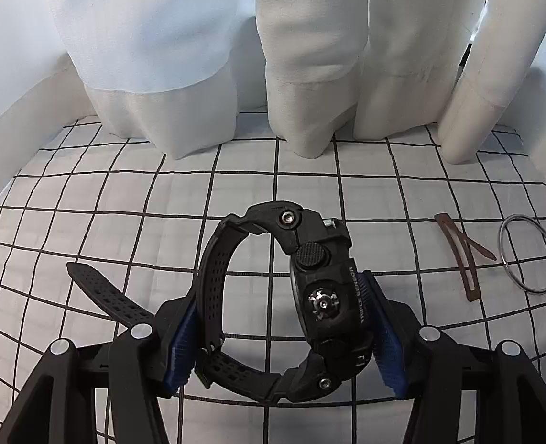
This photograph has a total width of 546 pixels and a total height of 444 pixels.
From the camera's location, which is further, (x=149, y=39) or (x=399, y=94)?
(x=399, y=94)

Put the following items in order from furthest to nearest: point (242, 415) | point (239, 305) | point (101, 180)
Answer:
point (101, 180) → point (239, 305) → point (242, 415)

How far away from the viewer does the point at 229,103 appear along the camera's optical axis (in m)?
0.216

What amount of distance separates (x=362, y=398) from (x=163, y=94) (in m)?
0.226

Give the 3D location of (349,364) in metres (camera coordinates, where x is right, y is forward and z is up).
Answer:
(0.021, 0.075, -0.041)

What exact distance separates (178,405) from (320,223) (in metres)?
0.133

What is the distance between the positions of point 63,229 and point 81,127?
0.463ft

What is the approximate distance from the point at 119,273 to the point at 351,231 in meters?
0.159

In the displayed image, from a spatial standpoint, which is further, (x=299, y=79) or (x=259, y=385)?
(x=299, y=79)

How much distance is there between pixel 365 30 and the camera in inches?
5.98

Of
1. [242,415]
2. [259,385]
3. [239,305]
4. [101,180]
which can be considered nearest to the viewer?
[259,385]

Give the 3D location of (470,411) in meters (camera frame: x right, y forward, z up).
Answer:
(0.117, 0.120, -0.119)

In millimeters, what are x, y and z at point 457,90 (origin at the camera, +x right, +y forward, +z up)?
(157, 195, 109)

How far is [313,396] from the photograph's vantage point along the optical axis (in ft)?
0.254

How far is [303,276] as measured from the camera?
2.98 inches

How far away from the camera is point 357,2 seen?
0.434ft

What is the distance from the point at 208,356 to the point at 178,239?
0.110 metres

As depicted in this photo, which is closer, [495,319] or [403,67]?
[495,319]

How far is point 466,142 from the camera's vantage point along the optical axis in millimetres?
200

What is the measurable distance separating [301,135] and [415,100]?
10.2 cm

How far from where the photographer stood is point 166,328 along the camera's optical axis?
0.267ft

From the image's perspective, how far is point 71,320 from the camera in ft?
0.517

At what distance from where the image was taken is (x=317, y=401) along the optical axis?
0.137 m
